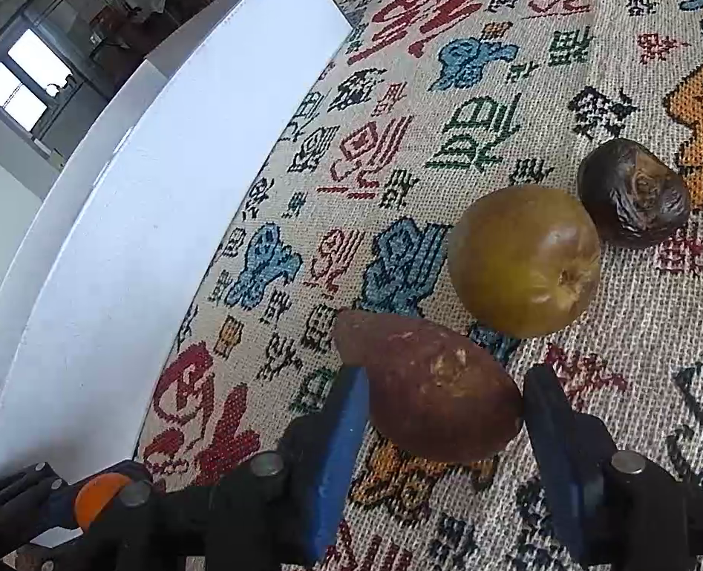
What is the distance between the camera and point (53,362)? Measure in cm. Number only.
22.4
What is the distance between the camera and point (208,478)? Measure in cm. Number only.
21.1
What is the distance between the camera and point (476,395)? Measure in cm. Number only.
11.5
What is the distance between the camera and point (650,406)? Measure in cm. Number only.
11.1
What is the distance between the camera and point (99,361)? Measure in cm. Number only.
24.7
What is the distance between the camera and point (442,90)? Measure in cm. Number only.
25.0
